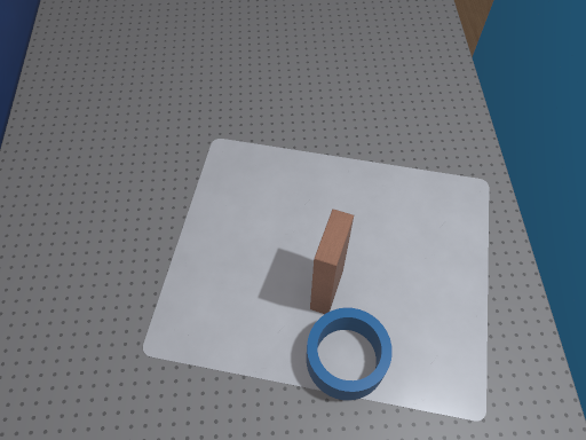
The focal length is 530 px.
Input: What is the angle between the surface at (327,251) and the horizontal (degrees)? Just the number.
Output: 0
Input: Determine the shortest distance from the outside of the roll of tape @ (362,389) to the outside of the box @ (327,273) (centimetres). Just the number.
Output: 1.0
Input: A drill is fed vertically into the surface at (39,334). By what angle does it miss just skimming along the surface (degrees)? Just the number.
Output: 90
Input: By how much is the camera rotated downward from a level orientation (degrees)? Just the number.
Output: 60
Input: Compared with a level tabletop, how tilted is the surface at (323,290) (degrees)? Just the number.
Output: 90
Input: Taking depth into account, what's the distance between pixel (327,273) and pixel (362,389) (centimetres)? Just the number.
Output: 14.0
